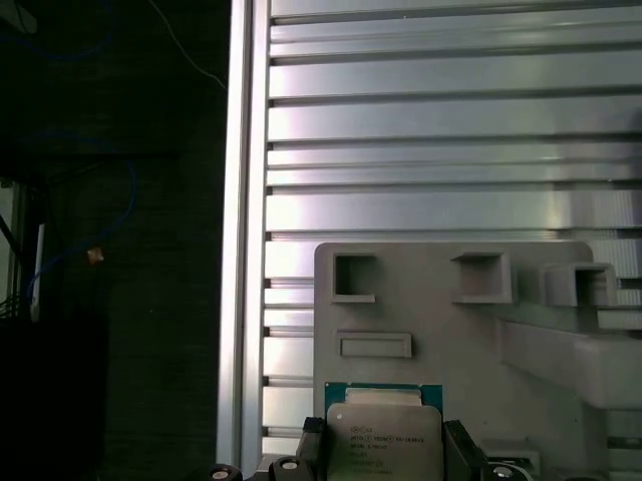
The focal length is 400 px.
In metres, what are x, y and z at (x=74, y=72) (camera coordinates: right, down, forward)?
(-0.849, -0.597, 1.347)

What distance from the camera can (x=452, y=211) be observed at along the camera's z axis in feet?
1.079

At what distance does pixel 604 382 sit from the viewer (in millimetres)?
173

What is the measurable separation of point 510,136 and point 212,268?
1.059 metres

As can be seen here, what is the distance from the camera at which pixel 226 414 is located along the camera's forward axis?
321 millimetres

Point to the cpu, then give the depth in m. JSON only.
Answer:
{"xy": [385, 437], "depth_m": 0.144}

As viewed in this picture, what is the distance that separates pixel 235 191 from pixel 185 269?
999 mm

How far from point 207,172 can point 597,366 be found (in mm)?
1247

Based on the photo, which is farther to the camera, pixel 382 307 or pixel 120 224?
pixel 120 224

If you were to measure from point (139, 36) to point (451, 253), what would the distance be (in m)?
1.448

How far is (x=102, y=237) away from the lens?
1.280 meters

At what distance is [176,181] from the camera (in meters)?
1.285

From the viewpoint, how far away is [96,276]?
1.268 meters

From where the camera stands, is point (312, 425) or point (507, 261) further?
point (507, 261)

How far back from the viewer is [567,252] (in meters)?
0.313

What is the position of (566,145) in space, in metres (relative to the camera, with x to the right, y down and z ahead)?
(0.204, -0.084, 0.330)

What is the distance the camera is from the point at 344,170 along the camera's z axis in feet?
1.100
